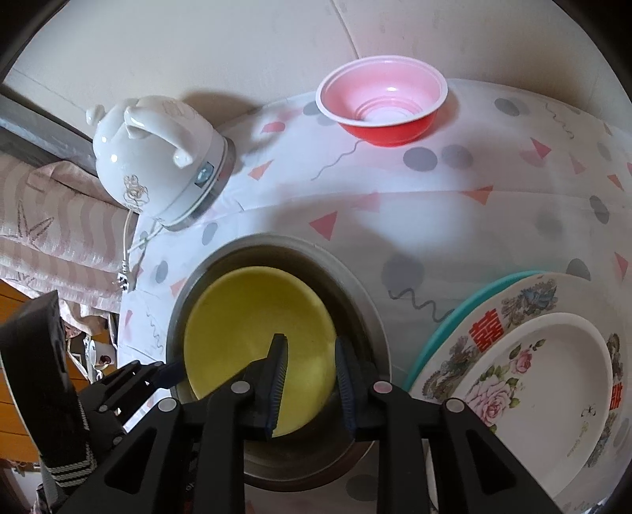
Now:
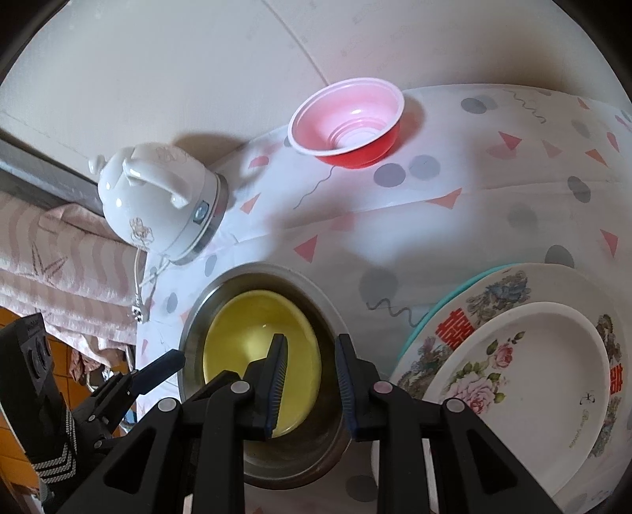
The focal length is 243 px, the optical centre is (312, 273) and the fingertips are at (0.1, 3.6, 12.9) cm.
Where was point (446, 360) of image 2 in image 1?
[477, 362]
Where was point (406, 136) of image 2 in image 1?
[440, 123]
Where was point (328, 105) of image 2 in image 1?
[361, 77]
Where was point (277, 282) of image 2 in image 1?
[293, 258]
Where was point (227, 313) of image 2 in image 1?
[225, 290]
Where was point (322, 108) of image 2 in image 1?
[354, 78]
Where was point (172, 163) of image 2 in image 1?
[179, 118]
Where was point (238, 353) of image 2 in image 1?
[237, 336]
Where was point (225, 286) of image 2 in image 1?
[228, 259]
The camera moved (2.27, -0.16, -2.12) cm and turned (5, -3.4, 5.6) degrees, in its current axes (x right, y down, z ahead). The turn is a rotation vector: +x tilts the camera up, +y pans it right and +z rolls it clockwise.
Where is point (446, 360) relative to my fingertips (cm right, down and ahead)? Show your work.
Match in image 1: (477, 362)
Lens distortion: too large to triangulate
Estimated depth ~ 11.7 cm
Right of the camera ~ 7.7 cm
Down from the camera ~ 5.0 cm
From the fingertips = (right, down, depth) - fingertips = (7.7, 5.0, 11.7) - (0.1, 3.6, 12.9) = (7.6, 1.4, -1.2) cm
Between the fingers? no
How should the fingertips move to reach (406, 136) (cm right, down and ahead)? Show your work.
Match in image 1: (440, 123)
Lens distortion: too large to triangulate
Estimated depth ~ 19.5 cm
Right of the camera ~ 9.1 cm
Down from the camera ~ -13.3 cm
From the fingertips = (right, down, depth) - fingertips = (9.1, -13.3, 19.5) - (0.1, 3.6, 12.9) = (9.0, -16.9, 6.6) cm
Between the fingers? no
